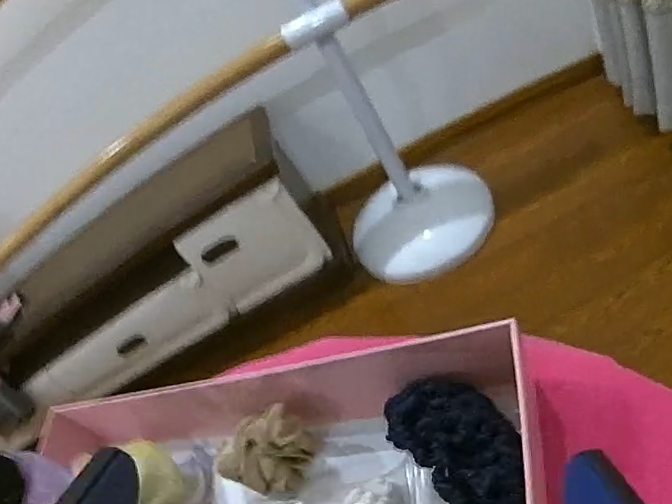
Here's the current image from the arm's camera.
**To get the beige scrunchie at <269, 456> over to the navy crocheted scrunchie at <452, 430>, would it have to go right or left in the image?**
right

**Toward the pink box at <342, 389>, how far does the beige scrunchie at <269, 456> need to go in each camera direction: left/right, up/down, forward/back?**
35 millimetres right, 33 millimetres up and 3 millimetres back

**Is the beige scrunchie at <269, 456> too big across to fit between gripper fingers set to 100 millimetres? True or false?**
false

